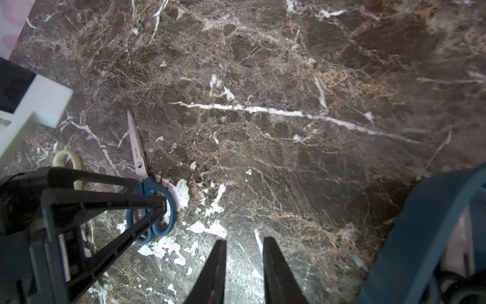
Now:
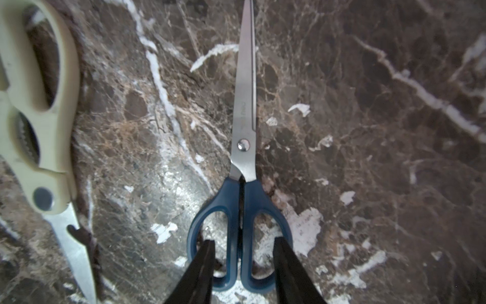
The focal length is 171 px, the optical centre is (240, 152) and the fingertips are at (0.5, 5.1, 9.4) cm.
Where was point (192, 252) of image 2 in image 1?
[130, 223]
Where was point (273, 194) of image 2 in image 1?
[162, 182]
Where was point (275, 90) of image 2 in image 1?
[148, 137]
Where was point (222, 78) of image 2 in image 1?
[128, 144]
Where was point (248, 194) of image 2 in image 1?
[146, 187]
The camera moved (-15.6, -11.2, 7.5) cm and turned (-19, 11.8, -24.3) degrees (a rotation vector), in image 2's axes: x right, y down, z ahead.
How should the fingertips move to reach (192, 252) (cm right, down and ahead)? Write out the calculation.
In image 1: (130, 223)
Lens distortion: small
Corrected for the turn = (130, 223) rotated by (19, -11.8, 24.3) degrees = (67, 106)
Disparity in y = 106 - 252 = -146 px
Pixels from centre = 106 - 152 = -46 px
Depth = (focal length * move down - pixels from centre * move ahead) / disparity = (171 * (-11.2) - (-46) * 7.5) / (-146) = (-1915.2 - (-345)) / (-146) = -1570.2 / (-146) = 10.8 cm
Right of the camera: about -3.0 cm
Down from the camera: about 5.9 cm
Offset = (right, down, depth) - fingertips = (-3.0, 5.9, 10.8) - (0.5, 5.1, 9.4) = (-3.5, 0.8, 1.4) cm
Between the fingers? maybe
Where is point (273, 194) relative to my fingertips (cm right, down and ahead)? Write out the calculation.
In image 1: (162, 182)
Lens distortion: small
Corrected for the turn = (162, 182) rotated by (19, -11.8, 24.3) degrees = (118, 77)
Disparity in x = 118 - 273 = -155 px
Pixels from centre = 118 - 240 = -122 px
Depth = (focal length * move right - pixels from centre * move ahead) / disparity = (171 * (-15.6) - (-122) * 7.5) / (-155) = (-2667.6 - (-915)) / (-155) = -1752.6 / (-155) = 11.3 cm
Right of the camera = (x - centre x) * depth / focal length = (273 - 240) * 11.3 / 171 = 2.2 cm
Down from the camera = (y - centre y) * depth / focal length = (194 - 152) * 11.3 / 171 = 2.8 cm
Offset = (right, down, depth) - fingertips = (2.2, 2.8, 11.3) - (0.5, 5.1, 9.4) = (1.7, -2.3, 1.9) cm
Between the fingers? no
